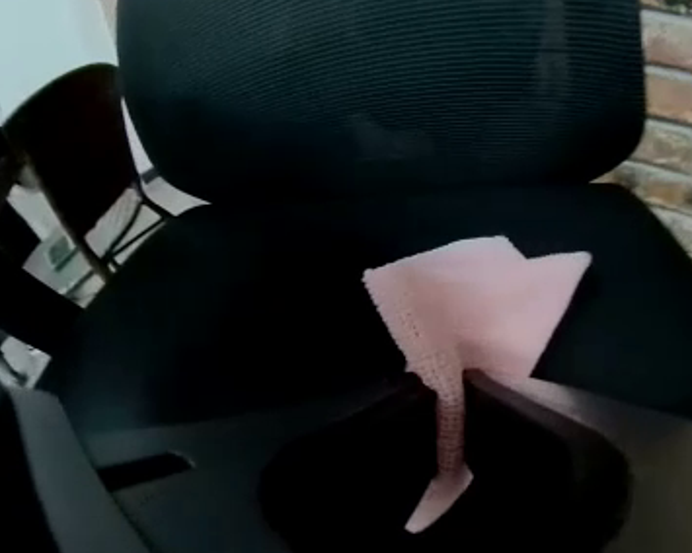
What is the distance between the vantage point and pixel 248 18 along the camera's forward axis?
18.1 cm

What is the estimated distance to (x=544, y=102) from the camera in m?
0.151

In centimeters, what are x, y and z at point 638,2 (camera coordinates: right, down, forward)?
(16.1, -16.4, 6.9)

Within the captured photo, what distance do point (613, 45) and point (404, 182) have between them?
199 mm

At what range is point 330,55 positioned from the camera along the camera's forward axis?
184 millimetres

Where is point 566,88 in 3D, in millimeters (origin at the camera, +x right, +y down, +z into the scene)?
(143, -129, 136)

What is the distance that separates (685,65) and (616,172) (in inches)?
6.12

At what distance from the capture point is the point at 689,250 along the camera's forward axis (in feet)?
0.747

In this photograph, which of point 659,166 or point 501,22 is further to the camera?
point 659,166

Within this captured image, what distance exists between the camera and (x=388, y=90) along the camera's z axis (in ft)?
0.622

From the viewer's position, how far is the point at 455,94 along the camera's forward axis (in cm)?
17.4

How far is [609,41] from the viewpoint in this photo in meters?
0.097

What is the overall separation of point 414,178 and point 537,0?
170mm

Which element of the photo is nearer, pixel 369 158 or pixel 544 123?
pixel 544 123

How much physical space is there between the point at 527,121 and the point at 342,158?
15.9 centimetres

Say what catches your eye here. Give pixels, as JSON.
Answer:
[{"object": "pink cloth", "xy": [466, 296]}]

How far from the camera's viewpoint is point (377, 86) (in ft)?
0.625
